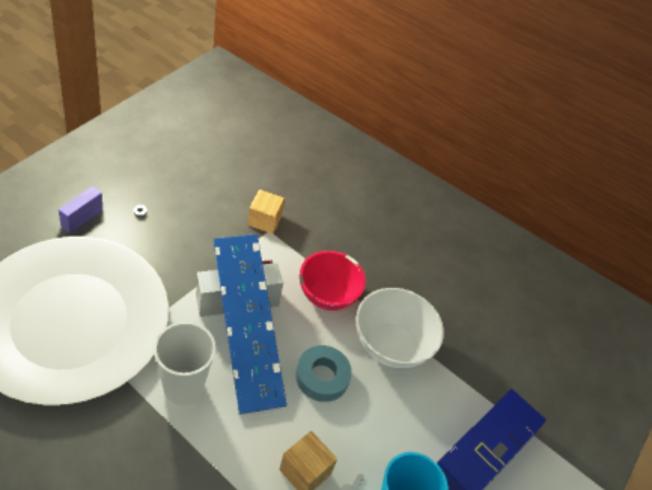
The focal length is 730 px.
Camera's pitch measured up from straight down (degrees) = 40 deg
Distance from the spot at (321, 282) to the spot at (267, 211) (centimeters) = 12.6 centimetres
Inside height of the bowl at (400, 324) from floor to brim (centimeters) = 4.5 centimetres
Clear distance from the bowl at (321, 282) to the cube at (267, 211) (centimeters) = 8.0 centimetres
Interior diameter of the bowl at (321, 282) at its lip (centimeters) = 8.1 centimetres
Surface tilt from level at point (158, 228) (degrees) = 0 deg
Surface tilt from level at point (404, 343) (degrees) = 1 deg
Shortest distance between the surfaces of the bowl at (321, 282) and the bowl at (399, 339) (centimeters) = 1.2 centimetres
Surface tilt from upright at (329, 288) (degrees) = 89 deg
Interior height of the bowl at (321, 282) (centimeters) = 3.7 centimetres
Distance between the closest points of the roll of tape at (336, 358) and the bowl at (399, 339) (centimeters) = 2.5 centimetres
